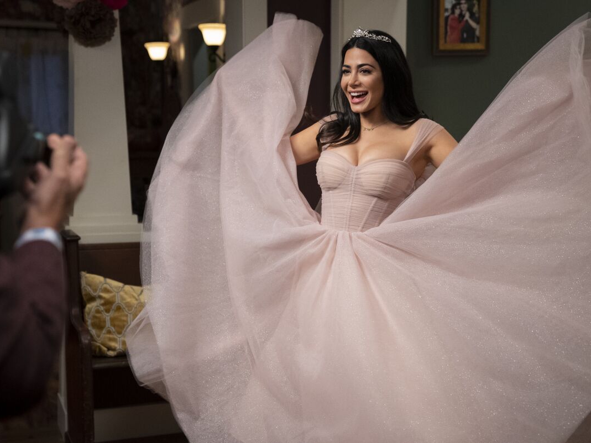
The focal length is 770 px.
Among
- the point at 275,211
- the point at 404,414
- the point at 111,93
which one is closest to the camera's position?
the point at 404,414

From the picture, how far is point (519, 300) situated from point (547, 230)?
258mm

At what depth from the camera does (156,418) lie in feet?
13.9

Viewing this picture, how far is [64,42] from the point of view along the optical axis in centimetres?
668

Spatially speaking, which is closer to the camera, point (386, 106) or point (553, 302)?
point (553, 302)

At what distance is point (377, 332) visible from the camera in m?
2.39

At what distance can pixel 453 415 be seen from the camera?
2243 millimetres

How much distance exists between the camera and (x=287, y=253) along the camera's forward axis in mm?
2652

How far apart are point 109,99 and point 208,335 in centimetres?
191

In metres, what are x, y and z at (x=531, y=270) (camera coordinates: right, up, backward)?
(0.74, -0.15, -2.42)

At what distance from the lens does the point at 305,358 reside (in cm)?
239

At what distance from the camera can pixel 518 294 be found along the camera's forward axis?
2378 mm

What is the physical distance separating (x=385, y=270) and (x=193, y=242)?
73 cm

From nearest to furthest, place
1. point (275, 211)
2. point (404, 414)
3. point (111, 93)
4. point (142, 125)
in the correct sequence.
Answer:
point (404, 414)
point (275, 211)
point (111, 93)
point (142, 125)

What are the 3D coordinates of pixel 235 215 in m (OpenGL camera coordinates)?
(-0.21, 0.02, -2.76)

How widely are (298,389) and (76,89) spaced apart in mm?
2372

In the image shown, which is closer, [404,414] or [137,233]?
[404,414]

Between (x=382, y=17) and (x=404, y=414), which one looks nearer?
(x=404, y=414)

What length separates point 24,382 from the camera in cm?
96

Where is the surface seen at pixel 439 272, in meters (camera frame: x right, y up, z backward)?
(0.46, -0.16, -2.48)

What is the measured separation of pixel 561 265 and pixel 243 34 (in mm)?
2430

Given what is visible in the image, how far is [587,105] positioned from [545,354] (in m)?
0.81

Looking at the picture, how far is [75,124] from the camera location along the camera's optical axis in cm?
408
